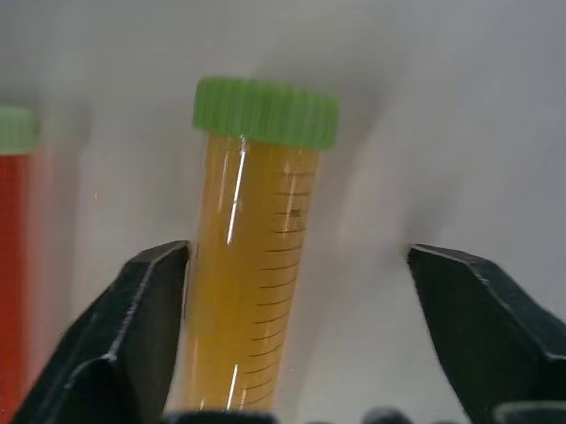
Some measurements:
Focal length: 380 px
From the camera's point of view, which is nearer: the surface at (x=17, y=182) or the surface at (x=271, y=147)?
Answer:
The surface at (x=271, y=147)
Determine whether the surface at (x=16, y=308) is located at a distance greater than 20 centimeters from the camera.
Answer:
No
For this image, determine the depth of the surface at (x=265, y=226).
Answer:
~8.8 centimeters
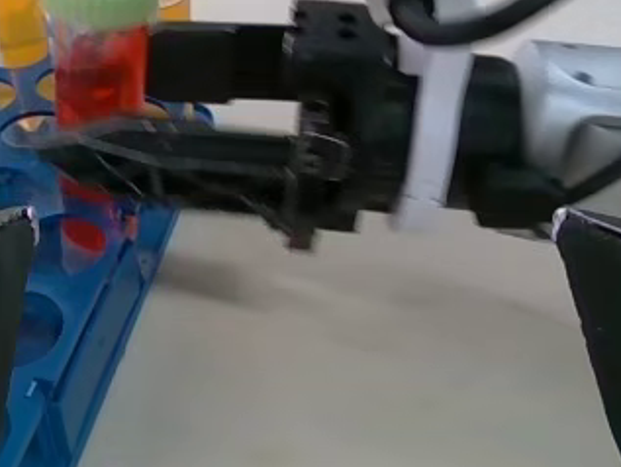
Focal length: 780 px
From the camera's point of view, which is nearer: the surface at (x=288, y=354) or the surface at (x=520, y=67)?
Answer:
The surface at (x=520, y=67)
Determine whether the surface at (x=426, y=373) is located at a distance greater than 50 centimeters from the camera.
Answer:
No
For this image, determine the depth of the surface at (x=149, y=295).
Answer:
~28.9 centimeters
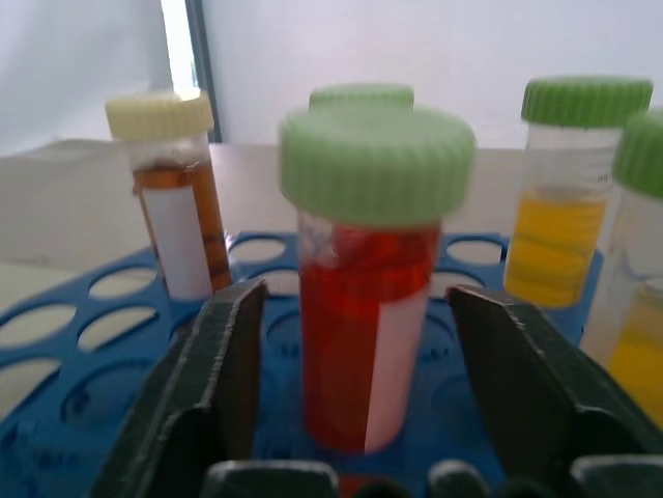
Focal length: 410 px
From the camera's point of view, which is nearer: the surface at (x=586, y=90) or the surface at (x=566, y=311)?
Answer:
The surface at (x=586, y=90)
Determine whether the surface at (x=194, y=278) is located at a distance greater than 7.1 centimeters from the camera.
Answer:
Yes
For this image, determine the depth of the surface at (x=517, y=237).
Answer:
~16.2 centimeters
